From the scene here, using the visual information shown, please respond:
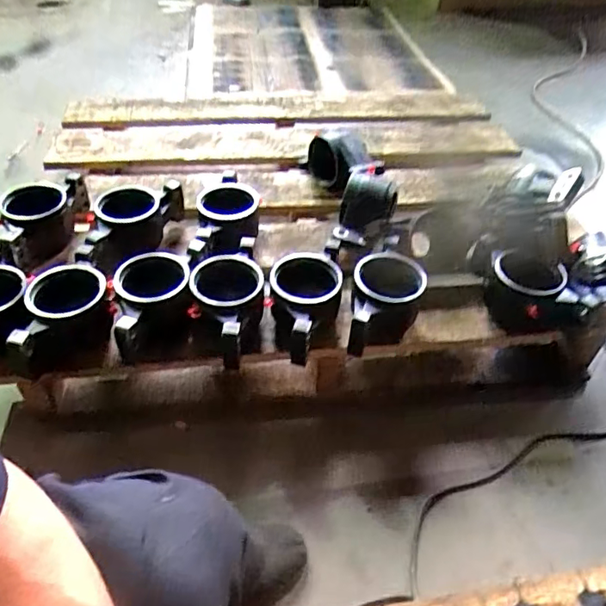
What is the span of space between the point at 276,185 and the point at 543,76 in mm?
1905

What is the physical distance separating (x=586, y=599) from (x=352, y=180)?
0.795 meters

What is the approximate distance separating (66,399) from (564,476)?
0.829 metres

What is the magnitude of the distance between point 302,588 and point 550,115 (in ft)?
6.085

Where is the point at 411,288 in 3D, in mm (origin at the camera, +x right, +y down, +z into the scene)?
(169, -22, 838)

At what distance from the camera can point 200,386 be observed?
3.146 ft

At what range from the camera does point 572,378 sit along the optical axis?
3.311 feet

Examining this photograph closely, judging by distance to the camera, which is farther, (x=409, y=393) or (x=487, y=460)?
(x=409, y=393)

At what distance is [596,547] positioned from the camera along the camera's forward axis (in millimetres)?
782

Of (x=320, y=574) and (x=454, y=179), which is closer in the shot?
(x=320, y=574)

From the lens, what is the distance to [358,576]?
74.5 cm

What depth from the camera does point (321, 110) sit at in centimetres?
158.7

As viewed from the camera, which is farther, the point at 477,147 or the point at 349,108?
the point at 349,108

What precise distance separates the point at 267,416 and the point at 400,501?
0.258 meters

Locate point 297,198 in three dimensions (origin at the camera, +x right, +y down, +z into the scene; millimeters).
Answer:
(-13, -241, 1234)

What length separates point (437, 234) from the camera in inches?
42.21

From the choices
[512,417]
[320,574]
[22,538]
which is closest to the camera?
[22,538]

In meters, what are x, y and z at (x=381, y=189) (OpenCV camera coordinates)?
(0.156, -0.224, 1.060)

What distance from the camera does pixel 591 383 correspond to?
100.7cm

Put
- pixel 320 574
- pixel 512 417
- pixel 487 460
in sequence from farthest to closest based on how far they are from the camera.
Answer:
pixel 512 417 > pixel 487 460 > pixel 320 574

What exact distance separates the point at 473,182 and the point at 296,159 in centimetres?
44.5

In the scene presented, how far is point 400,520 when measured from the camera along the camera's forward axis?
31.90 inches

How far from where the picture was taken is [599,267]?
1.002m
